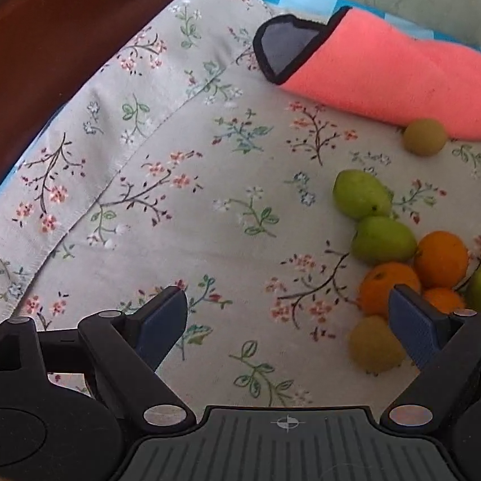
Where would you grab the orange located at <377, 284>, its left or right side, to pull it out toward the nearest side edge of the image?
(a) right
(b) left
(a)
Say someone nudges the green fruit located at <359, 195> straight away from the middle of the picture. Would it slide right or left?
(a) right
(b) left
(a)
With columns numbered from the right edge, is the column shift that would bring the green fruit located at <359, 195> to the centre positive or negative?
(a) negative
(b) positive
(b)
